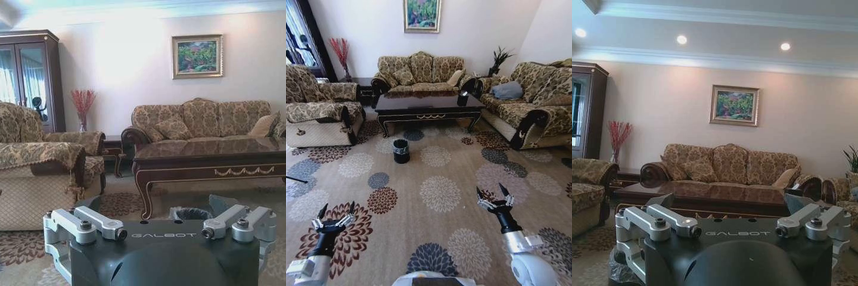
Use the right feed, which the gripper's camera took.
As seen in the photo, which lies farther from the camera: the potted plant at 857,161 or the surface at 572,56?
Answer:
the surface at 572,56
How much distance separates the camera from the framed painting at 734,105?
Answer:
3.92 m
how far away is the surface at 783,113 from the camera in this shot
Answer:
3.90 m
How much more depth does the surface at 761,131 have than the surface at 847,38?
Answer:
0.79 m
